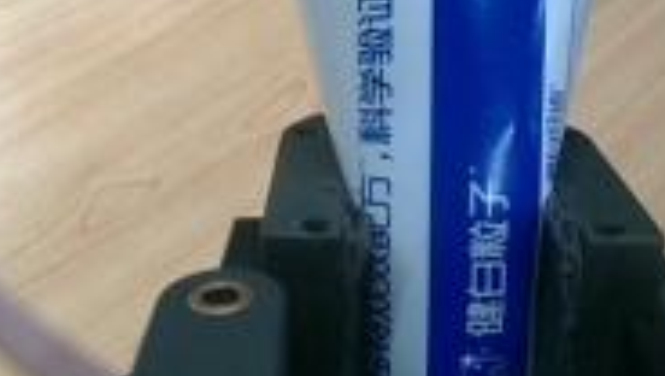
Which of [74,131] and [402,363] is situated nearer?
[402,363]

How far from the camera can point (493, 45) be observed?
0.083 m

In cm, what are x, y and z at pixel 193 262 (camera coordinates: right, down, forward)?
(-4.3, 2.3, 25.1)

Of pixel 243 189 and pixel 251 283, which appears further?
pixel 243 189

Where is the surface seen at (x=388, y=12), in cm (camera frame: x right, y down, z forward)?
(0.6, -1.9, 8.4)

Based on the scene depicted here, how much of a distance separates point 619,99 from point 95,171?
8.09 inches

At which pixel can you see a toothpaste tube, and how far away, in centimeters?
(464, 103), 8.5 centimeters

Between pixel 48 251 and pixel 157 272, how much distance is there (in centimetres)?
3.5

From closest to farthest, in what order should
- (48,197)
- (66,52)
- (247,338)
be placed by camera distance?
(247,338)
(48,197)
(66,52)

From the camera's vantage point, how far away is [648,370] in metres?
0.076

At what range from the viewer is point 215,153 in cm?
28.3

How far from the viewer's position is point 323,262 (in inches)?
3.18

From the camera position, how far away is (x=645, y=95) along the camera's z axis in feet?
1.048

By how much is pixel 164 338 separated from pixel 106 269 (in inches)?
7.28

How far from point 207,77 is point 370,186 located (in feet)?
0.758

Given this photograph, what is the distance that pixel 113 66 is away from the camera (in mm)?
310

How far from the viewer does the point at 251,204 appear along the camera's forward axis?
268 millimetres

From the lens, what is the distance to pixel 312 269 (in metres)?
0.081
